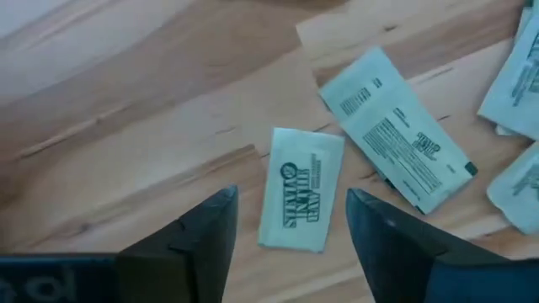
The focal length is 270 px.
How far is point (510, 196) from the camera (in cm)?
13.3
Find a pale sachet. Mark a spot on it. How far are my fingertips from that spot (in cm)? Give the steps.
Where the fingertips would meet: at (296, 201), depth: about 11.0 cm
Pale sachet: at (306, 156), depth: about 13.4 cm
Forward = object depth - fingertip depth = 13.4 - 11.0 = 2.4 cm
Right of the fingertips: about 0.7 cm
Down from the fingertips: about -1.8 cm
Total distance = sqrt(forward^2 + right^2 + down^2) = sqrt(2.4^2 + 0.7^2 + (-1.8)^2) = 3.1 cm
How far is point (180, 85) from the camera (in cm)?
13.2
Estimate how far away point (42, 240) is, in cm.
14.9
